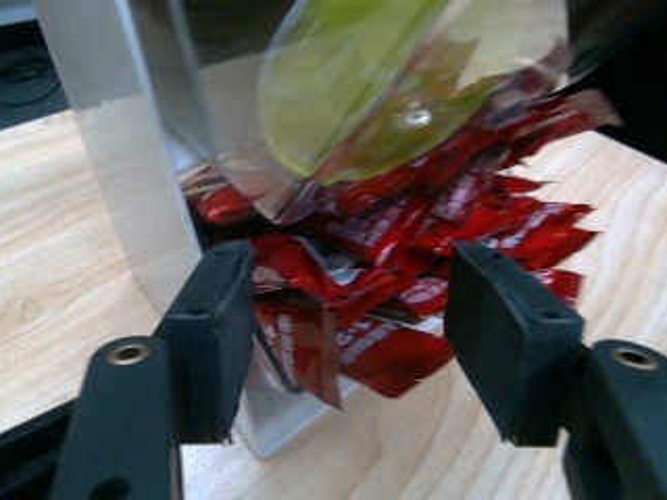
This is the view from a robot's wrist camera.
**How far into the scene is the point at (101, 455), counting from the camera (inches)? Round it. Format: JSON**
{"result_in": 2}

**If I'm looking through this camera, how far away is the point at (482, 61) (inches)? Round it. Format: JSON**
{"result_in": 3}

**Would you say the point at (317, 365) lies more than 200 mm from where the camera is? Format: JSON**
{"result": false}

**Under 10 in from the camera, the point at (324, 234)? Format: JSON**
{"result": true}

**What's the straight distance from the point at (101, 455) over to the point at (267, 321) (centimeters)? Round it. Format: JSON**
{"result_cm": 7}

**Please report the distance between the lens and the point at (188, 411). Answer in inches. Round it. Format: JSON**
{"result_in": 3}

